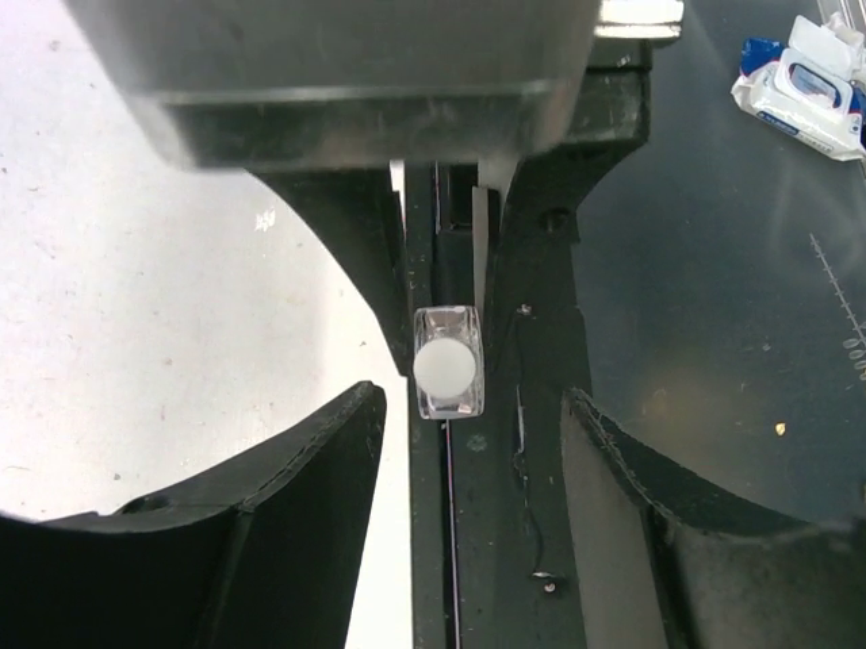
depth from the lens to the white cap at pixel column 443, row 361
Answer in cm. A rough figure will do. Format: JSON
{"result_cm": 15}
